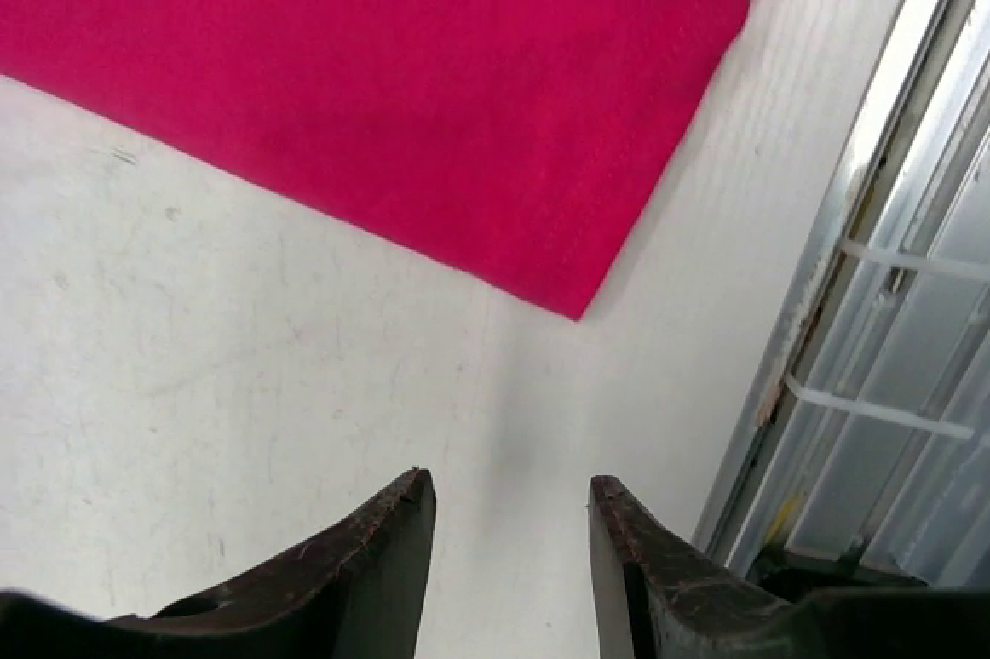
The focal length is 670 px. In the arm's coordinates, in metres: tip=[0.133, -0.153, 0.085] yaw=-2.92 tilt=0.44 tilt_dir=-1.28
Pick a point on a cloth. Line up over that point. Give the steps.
Cloth: at (495, 135)
Where the gripper would land: (526, 365)
Error right in the image ≈ -0.009 m
Error up in the image ≈ 0.070 m
Image right, in the arm's axes = (cos(yaw), sin(yaw)) = (cos(-2.92), sin(-2.92)) = (-0.976, -0.220)
Image up, in the arm's axes = (-sin(yaw), cos(yaw)) = (0.220, -0.976)
Move = error right * image right + error up * image up = -0.009 * (-0.976, -0.220) + 0.070 * (0.220, -0.976) = (0.024, -0.066) m
New position = tip + move = (0.133, -0.153) + (0.024, -0.066) = (0.157, -0.219) m
Distance to move = sqrt(0.024^2 + (-0.066)^2) = 0.070 m
Lined up already (within 0.02 m)? 0.070 >= 0.02, so no
